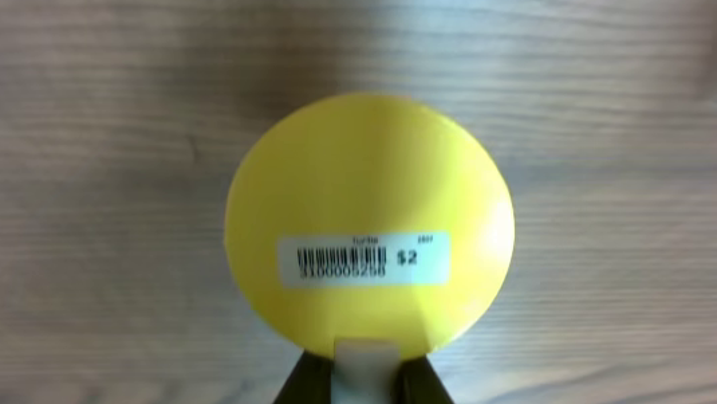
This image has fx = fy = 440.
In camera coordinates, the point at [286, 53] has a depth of fourteen centimetres.
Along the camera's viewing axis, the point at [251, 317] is seventeen centimetres out.
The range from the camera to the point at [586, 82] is fourteen centimetres.
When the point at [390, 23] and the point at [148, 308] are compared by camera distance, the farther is the point at [148, 308].
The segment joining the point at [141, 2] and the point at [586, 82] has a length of fourteen centimetres.
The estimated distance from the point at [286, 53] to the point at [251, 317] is ten centimetres.
